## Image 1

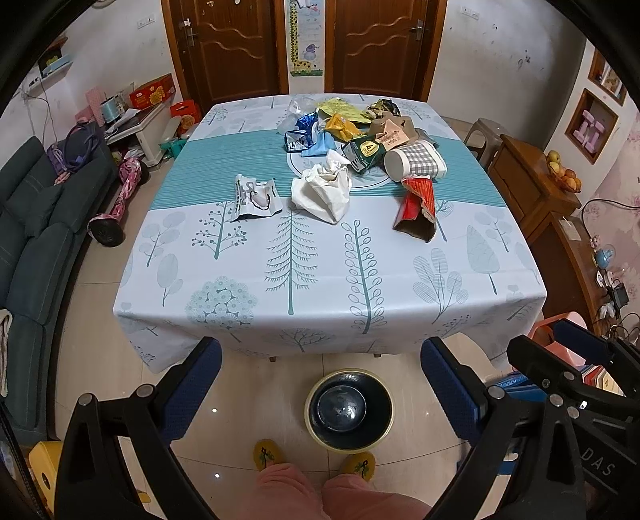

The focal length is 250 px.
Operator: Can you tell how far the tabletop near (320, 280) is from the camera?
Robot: 31.4 centimetres
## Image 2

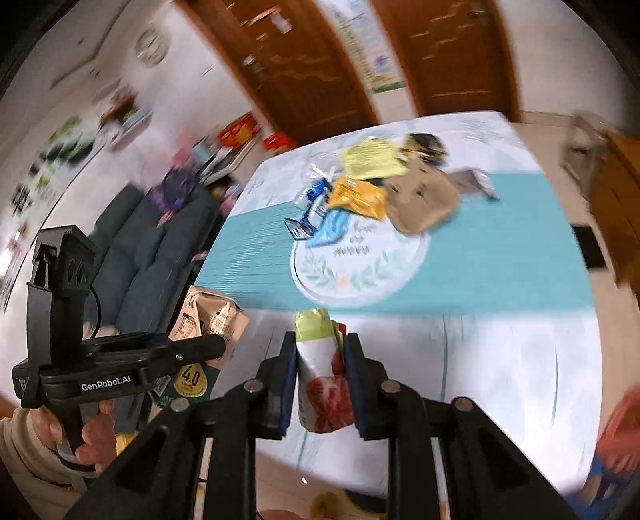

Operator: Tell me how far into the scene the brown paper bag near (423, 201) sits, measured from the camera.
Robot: 26.3 centimetres
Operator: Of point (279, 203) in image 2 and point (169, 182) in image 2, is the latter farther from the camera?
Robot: Yes
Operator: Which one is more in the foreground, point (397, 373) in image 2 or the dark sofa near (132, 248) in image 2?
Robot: Point (397, 373) in image 2
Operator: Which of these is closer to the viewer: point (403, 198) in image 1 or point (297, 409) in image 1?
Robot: Point (403, 198) in image 1
